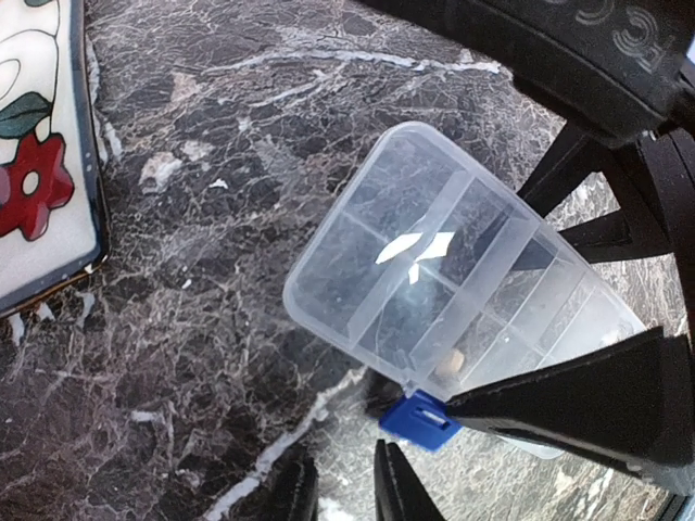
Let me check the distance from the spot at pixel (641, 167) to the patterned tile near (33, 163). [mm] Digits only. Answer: 189
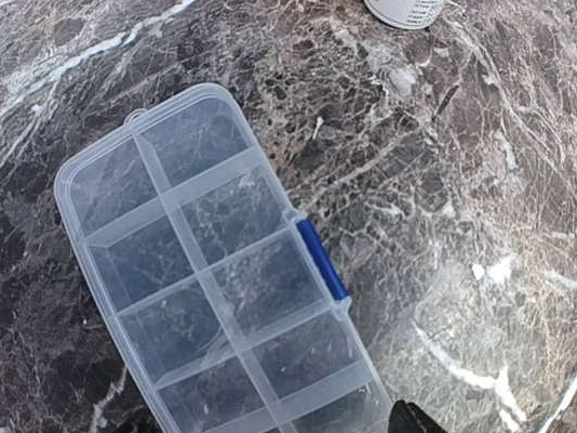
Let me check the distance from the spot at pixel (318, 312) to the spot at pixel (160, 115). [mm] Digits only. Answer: 89
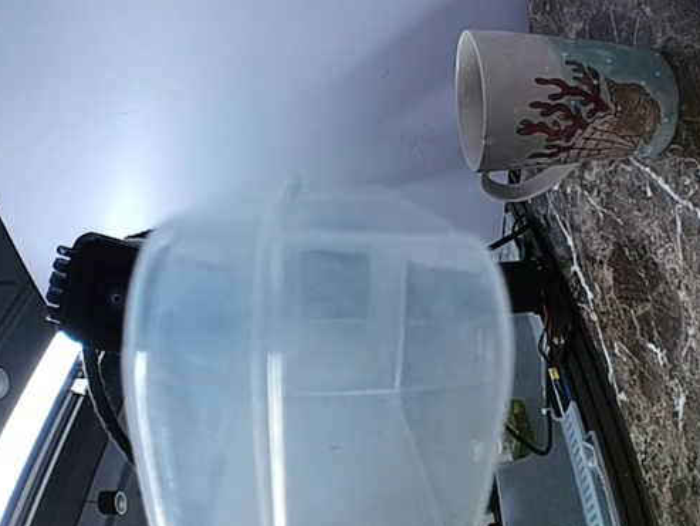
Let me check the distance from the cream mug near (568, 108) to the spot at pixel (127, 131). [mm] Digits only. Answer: 631
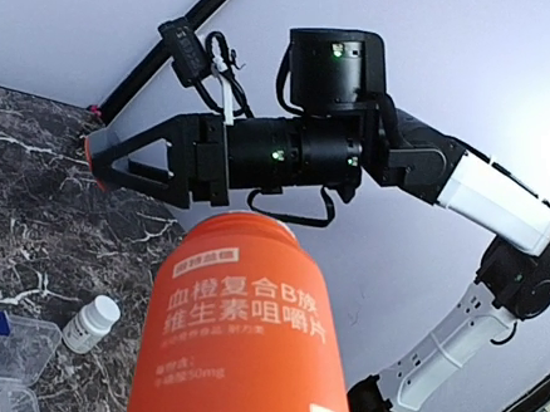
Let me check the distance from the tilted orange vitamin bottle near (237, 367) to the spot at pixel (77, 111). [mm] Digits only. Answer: 804
